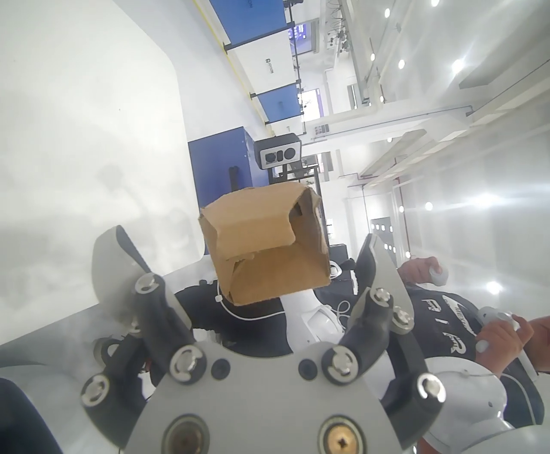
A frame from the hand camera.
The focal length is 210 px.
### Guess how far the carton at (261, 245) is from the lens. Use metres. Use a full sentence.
The distance between the camera and the carton at (261, 245) comes out to 0.09 m.

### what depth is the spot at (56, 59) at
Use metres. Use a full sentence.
The image puts the spot at (56, 59) at a depth of 0.27 m.

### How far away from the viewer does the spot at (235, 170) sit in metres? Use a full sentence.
In this image, the depth of the spot at (235, 170) is roughly 0.67 m.

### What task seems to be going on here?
A robot gripper seems to be handling a small cardboard box, perhaps while a person controls it.

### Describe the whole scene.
A two-jawed gripper is in the foreground with an open cardboard box just beyond its jaws, next to a large white tabletop. The view is tilted sideways, showing a bright indoor room with ceiling lights and blue and white units in the background. A person in a dark top is at the right, holding white objects in their hands.

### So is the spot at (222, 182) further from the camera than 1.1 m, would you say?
No

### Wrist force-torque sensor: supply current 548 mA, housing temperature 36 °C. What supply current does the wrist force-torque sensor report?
The wrist force-torque sensor reports a supply current of 548 mA.

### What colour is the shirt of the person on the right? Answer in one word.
Black

